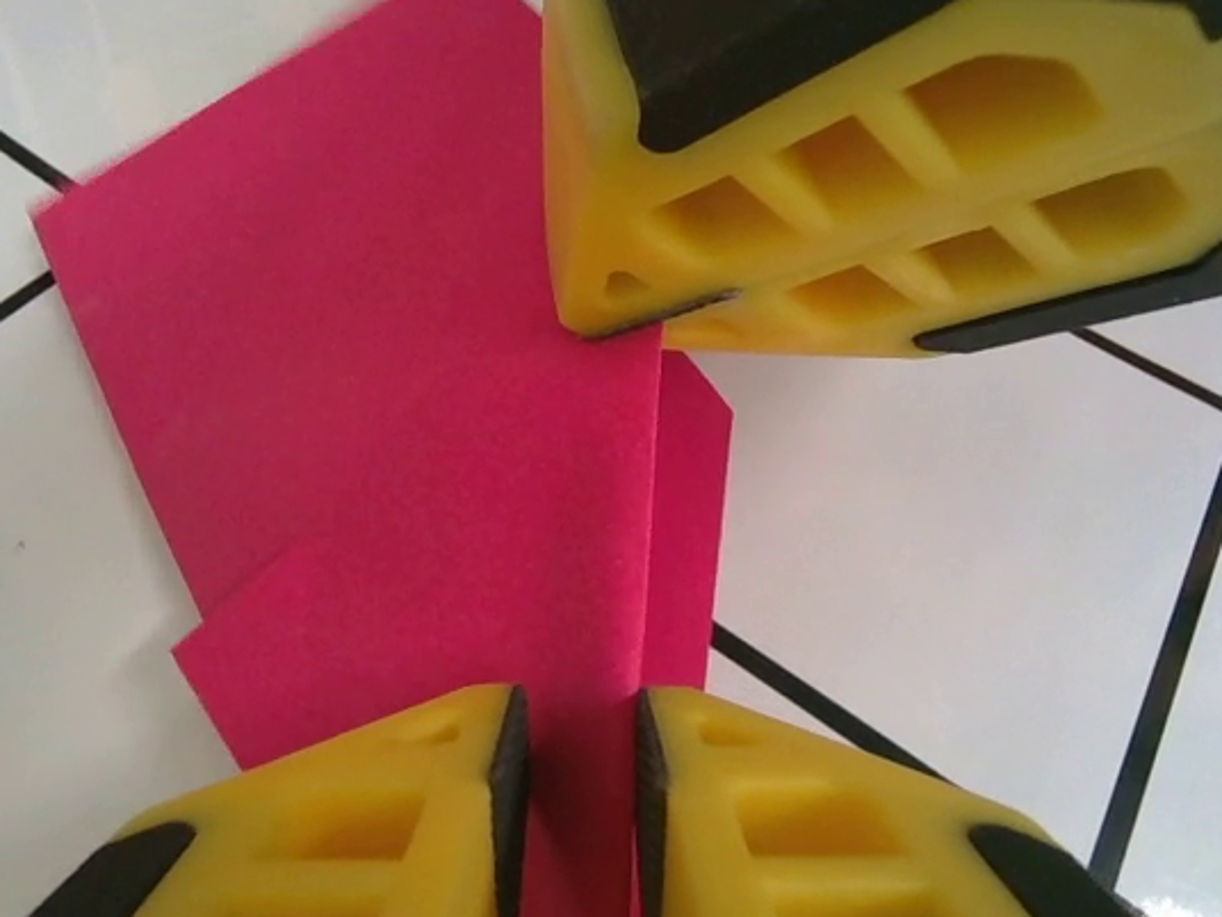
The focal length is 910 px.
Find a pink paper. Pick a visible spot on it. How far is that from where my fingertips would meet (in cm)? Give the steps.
Where the fingertips would meet: at (581, 728), depth ≈ 9.4 cm
Pink paper: at (368, 427), depth ≈ 14.4 cm
Forward = object depth − fingertip depth = 14.4 − 9.4 = 5.0 cm
Right of the fingertips ≈ -3.3 cm
Down from the fingertips ≈ -3.0 cm
Distance = √(forward² + right² + down²) = √(5.0² + (-3.3)² + (-3.0)²) = 6.7 cm
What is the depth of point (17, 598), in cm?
13.7
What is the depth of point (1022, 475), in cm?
16.2
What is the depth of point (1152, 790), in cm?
13.2
